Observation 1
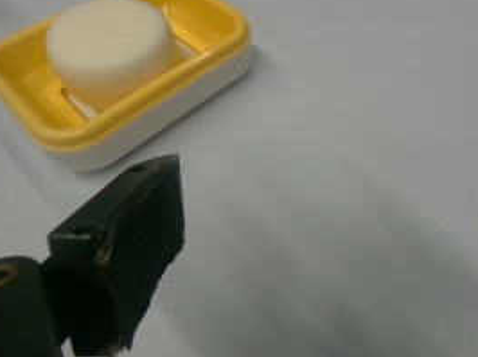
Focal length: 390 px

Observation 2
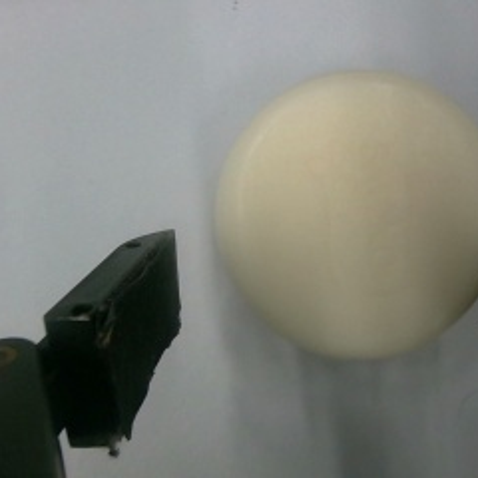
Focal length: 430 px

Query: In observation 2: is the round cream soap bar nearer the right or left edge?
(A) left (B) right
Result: B
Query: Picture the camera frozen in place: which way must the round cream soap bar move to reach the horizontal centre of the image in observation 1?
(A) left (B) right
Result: B
